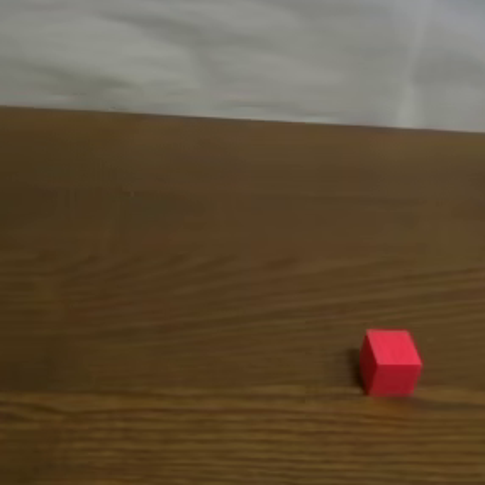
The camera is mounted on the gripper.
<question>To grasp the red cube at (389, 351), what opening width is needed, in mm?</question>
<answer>34 millimeters</answer>
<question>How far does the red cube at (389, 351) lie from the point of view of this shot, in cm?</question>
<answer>31.1 centimeters</answer>
